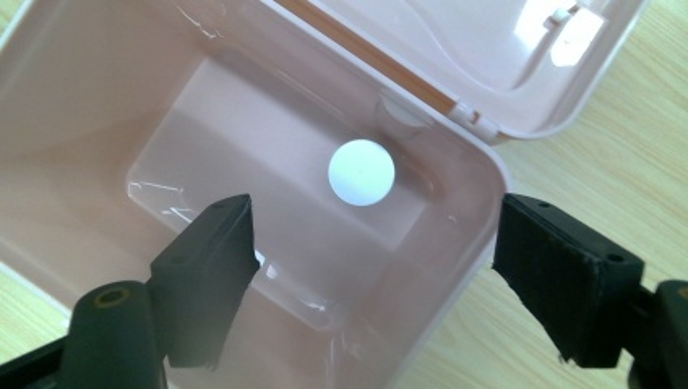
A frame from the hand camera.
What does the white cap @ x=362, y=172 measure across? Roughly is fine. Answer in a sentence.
Measured across, the white cap @ x=362, y=172 comes to 4cm.

